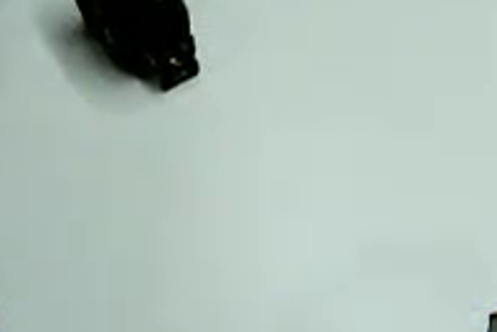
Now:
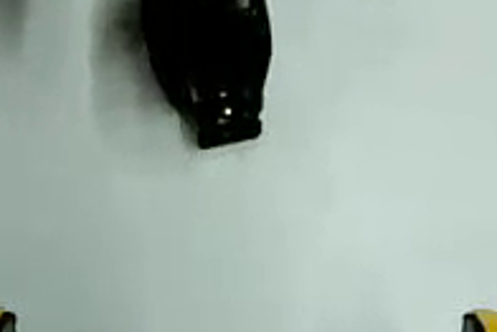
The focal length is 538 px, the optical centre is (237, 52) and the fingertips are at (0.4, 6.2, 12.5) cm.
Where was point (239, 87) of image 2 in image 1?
[177, 45]
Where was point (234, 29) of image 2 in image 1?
[160, 12]
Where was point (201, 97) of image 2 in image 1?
[155, 59]
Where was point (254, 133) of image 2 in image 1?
[196, 72]
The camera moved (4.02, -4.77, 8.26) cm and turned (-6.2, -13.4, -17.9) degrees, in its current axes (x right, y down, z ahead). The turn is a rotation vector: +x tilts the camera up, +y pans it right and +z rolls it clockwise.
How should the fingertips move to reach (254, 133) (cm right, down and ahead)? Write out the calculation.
Match in image 1: (196, 72)
Lens distortion: small
With the camera's turn undone = (196, 72) rotated by (6.2, 13.4, 17.9) degrees = (326, 20)
Parallax in y = 20 − 133 = -113 px
Pixels from centre = 20 − 52 = -32 px
Depth = (focal length × move down − pixels from centre × move ahead) / parallax = (538 × (-4.77) − (-32) × 8.26) / (-113) = (-2566.26 − (-264.32)) / (-113) = -2301.94 / (-113) = 20.4 cm
Right of the camera = (x − centre x) × depth / focal length = (254 − 237) × 20.4 / 538 = 0.6 cm
Down from the camera = (y − centre y) × depth / focal length = (133 − 52) × 20.4 / 538 = 3.1 cm
Offset = (right, down, depth) − fingertips = (0.6, 3.1, 20.4) − (0.4, 6.2, 12.5) = (0.2, -3.1, 7.9) cm
Between the fingers? no
